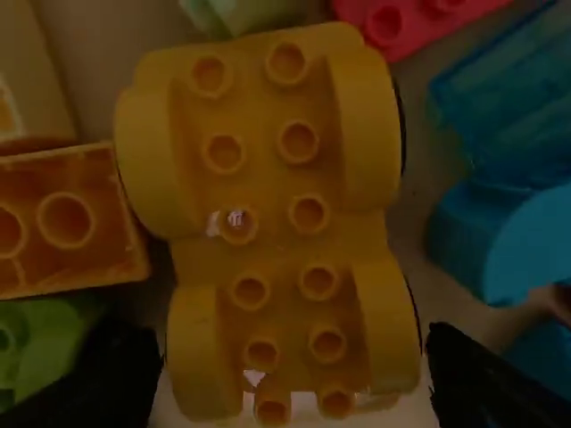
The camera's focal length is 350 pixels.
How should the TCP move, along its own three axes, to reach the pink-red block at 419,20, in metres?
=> 0.030 metres to the right, then 0.079 metres up, then 0.025 metres forward
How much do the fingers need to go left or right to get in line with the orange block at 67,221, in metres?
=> 0.053 metres to the left
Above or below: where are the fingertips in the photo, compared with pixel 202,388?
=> Above
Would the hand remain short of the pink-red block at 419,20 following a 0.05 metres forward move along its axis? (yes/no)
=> No
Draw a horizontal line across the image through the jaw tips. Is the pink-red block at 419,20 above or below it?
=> Above
